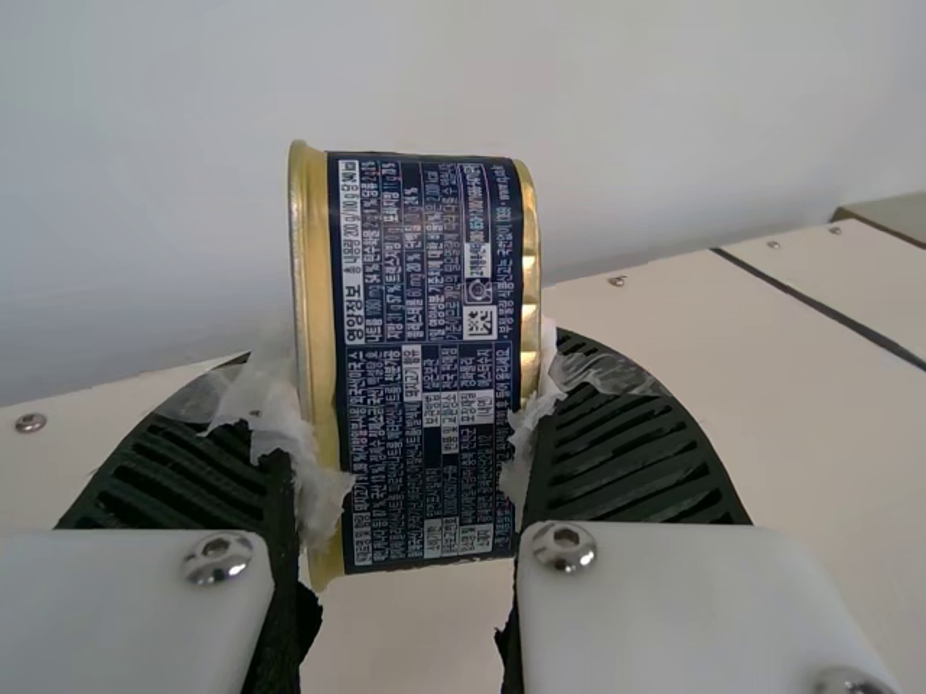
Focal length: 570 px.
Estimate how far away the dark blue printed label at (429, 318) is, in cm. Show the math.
Real size ≈ 8.0 cm
Endpoints: (424, 156), (438, 562)
Apparent size = √((438 − 424)² + (562 − 156)²) = 406 px
Distance = focal length × real size / apparent size = 570 × 8.0 / 406 = 11.2 cm
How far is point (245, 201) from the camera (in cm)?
36.3
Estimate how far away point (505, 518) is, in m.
0.115
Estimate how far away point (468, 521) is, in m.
0.113
